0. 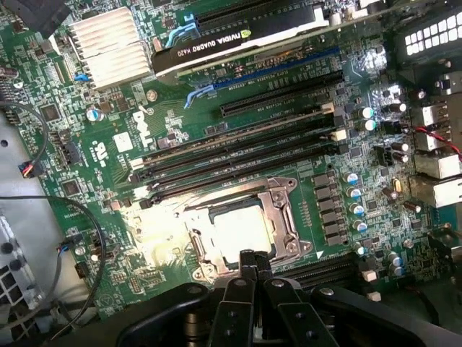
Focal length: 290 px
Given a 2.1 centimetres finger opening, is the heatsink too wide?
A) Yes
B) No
A)
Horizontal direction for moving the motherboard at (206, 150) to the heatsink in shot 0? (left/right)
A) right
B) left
B)
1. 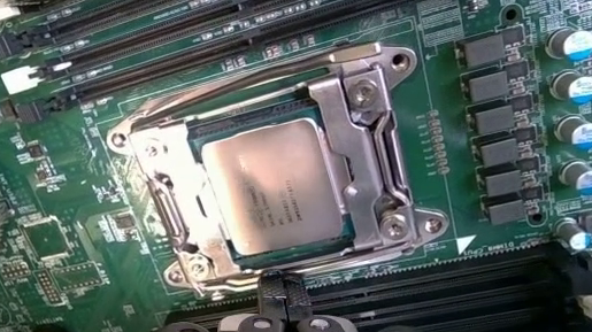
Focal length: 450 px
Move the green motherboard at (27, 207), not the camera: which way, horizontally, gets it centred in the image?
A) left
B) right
B)
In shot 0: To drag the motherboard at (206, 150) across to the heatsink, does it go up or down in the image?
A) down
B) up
B)
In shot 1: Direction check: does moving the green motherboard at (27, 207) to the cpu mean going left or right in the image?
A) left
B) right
B)
